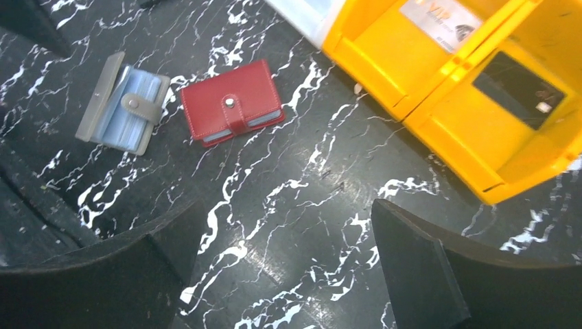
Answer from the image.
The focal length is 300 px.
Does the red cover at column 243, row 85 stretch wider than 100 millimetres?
nope
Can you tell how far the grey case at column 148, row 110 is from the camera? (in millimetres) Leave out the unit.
341
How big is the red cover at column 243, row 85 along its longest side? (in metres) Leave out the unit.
0.103
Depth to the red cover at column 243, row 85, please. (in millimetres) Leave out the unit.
328
